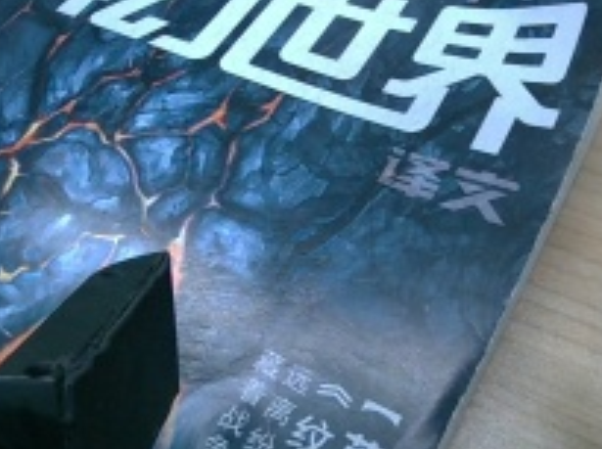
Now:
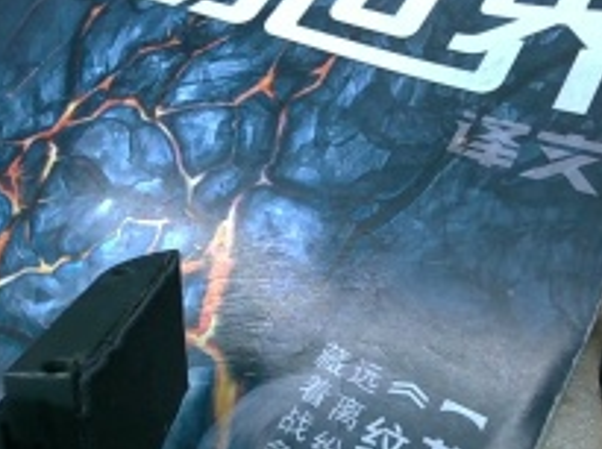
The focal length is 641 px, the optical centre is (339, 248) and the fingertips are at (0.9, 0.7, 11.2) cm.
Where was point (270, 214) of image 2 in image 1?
[218, 234]
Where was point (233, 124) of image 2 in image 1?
[187, 151]
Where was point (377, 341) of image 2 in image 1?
[309, 349]
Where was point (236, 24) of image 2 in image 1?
[193, 60]
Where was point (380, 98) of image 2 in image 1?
[321, 133]
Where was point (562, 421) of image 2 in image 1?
[466, 421]
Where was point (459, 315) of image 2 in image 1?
[381, 327]
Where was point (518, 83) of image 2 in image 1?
[442, 125]
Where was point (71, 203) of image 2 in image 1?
[32, 217]
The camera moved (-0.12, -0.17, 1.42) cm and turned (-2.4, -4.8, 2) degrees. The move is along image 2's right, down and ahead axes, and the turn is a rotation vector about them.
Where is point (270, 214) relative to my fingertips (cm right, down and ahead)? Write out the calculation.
In image 1: (218, 234)
Lens distortion: small
Corrected for the turn = (218, 234) rotated by (2.4, 4.8, -2) degrees = (272, 211)
Parallax in y = 211 − 214 = -3 px, too small to triangulate
Depth by eye ≈ 12.0 cm
Right of the camera = (x − centre x) × depth / focal length = (270 − 339) × 12.0 / 641 = -1.3 cm
Down from the camera = (y − centre y) × depth / focal length = (214 − 248) × 12.0 / 641 = -0.6 cm
Offset = (right, down, depth) − fingertips = (-1.3, -0.6, 12.0) − (0.9, 0.7, 11.2) = (-2.2, -1.3, 0.8) cm
Would the fingertips close on that exact spot? maybe
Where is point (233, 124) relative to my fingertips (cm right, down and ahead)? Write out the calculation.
In image 1: (187, 151)
Lens distortion: small
Corrected for the turn = (187, 151) rotated by (2.4, 4.8, -2) degrees = (238, 130)
Parallax in y = 130 − 124 = 6 px, too small to triangulate
Depth by eye ≈ 13.2 cm
Right of the camera = (x − centre x) × depth / focal length = (233 − 339) × 13.2 / 641 = -2.2 cm
Down from the camera = (y − centre y) × depth / focal length = (124 − 248) × 13.2 / 641 = -2.6 cm
Offset = (right, down, depth) − fingertips = (-2.2, -2.6, 13.2) − (0.9, 0.7, 11.2) = (-3.1, -3.3, 2.0) cm
Would the fingertips close on that exact spot? no
